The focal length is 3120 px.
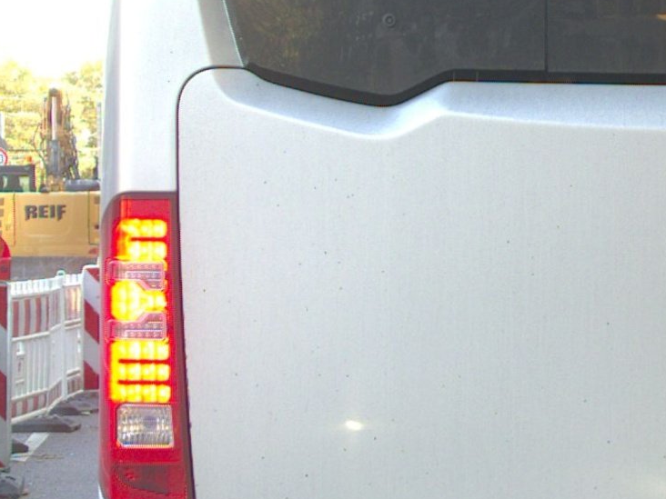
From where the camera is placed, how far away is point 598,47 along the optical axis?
6.19 m

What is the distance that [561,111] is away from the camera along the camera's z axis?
6196 mm

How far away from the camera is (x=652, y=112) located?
6199 millimetres

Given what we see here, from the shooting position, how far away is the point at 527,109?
659 cm

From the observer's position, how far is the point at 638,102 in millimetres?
6275
